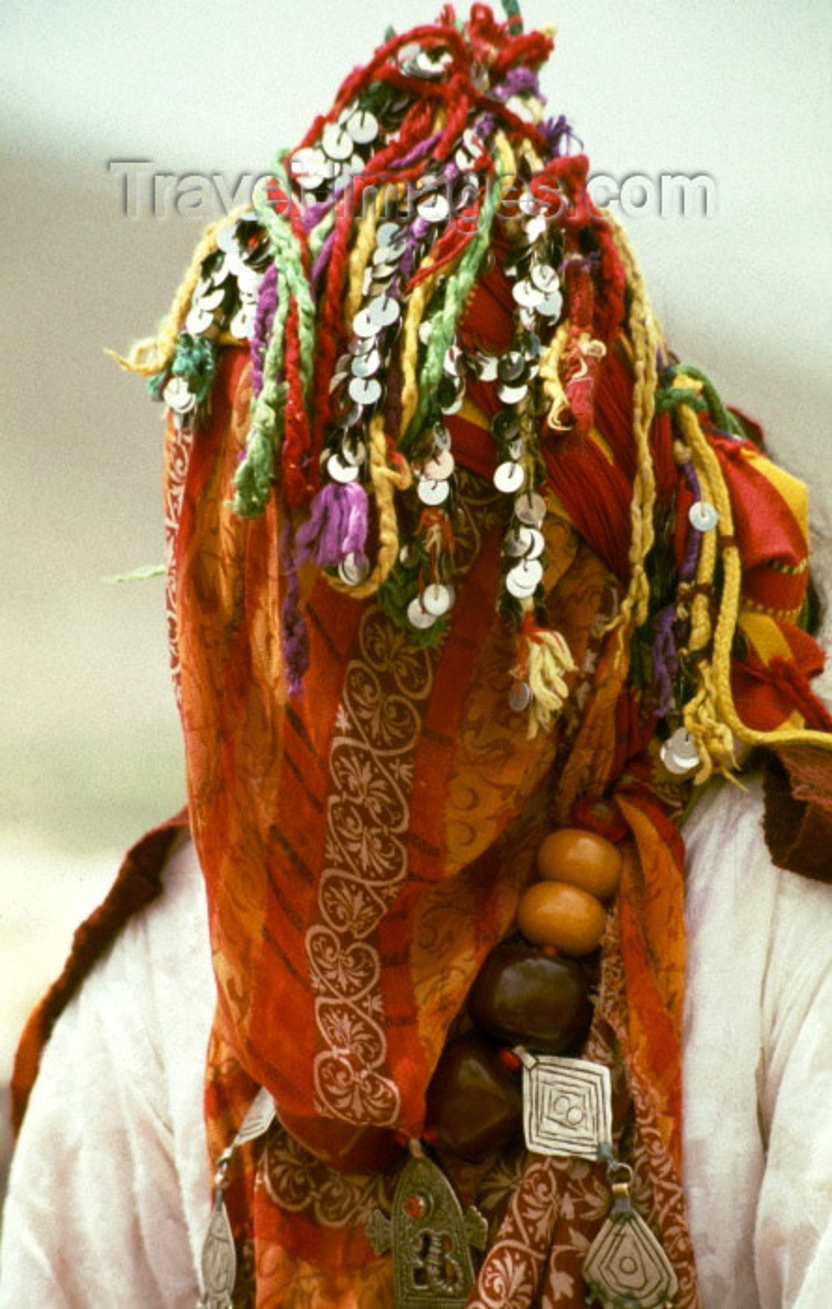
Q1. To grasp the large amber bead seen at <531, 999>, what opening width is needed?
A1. 5.7 cm

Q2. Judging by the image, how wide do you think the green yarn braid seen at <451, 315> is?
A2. 1.0 cm

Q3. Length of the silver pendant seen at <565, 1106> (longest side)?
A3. 6.3 cm

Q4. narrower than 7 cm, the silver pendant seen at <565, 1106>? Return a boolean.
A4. True

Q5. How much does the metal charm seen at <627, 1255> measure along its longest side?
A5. 6.7 cm

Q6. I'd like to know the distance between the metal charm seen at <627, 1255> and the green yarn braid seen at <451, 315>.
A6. 42.8 cm

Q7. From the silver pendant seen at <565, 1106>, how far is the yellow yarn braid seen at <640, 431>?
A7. 31.5 cm

